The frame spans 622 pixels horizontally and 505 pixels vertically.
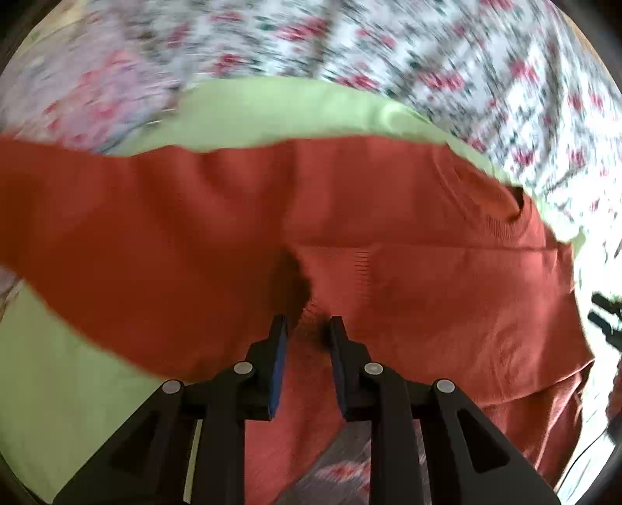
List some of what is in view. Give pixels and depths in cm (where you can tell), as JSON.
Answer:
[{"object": "light green sheet", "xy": [272, 113], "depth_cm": 18.9}, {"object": "floral bedspread", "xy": [428, 47]}, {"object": "orange-red knit sweater", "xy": [389, 218], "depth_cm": 17.2}]

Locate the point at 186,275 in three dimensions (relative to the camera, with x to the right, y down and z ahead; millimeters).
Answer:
(-77, 9, 140)

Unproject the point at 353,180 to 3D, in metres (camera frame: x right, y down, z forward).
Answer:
(0.037, -0.064, 0.179)

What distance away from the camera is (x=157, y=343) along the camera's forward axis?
4.75 inches

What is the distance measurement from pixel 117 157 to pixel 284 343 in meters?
0.220

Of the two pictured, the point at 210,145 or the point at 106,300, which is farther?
the point at 210,145

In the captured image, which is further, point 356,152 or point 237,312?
point 356,152

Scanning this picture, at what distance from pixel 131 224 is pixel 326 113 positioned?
0.631 ft

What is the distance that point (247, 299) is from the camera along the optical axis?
139 millimetres

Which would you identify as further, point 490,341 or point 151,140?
point 151,140

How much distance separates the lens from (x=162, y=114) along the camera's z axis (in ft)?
0.598

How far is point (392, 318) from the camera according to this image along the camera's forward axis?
14.2 cm

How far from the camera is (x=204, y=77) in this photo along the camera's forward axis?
6.50 inches

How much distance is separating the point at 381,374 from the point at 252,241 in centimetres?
10.9

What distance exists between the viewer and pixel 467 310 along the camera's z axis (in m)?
0.145

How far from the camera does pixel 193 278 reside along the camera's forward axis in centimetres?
14.0

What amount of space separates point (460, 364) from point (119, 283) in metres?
0.240

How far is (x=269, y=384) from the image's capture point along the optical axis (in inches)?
2.97
